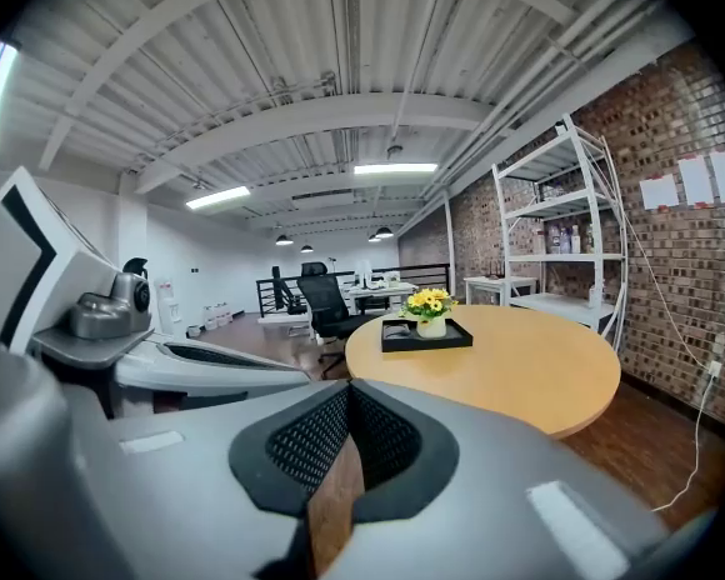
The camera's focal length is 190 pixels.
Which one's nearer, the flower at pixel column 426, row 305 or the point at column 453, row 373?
point at column 453, row 373
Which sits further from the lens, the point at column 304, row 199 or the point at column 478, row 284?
point at column 304, row 199
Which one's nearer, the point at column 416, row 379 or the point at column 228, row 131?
point at column 416, row 379
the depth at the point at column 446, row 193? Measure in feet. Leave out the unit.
12.0
